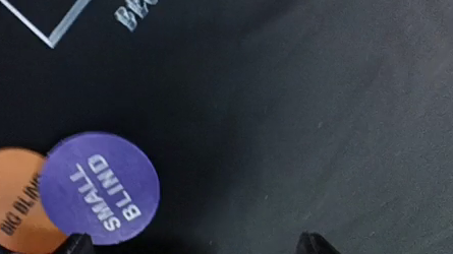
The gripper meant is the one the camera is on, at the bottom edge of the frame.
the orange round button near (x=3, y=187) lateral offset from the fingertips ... 0.077 meters left
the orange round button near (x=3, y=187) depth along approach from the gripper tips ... 0.027 meters
